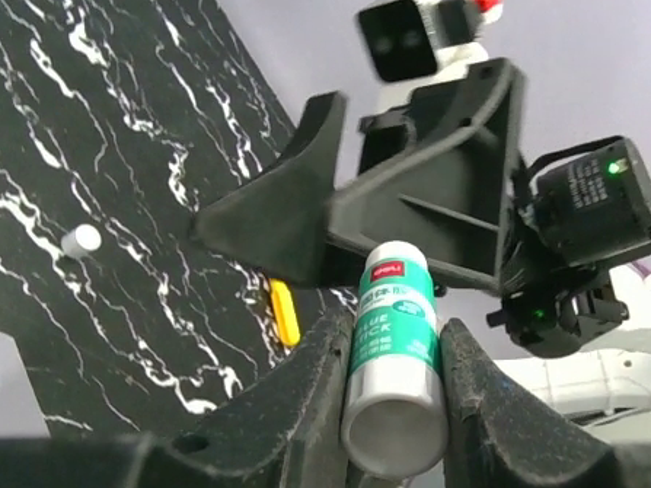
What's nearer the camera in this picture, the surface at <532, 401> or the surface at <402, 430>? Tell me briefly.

It looks like the surface at <532, 401> is nearer.

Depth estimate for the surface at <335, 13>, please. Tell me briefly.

30.7 inches from the camera.

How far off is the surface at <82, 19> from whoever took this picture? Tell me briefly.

It's roughly 23.9 inches from the lens.

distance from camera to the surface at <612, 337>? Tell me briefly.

Approximately 16.4 inches.

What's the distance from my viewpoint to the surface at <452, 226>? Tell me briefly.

Close to 9.6 inches.

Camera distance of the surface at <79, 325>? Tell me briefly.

Approximately 19.3 inches.

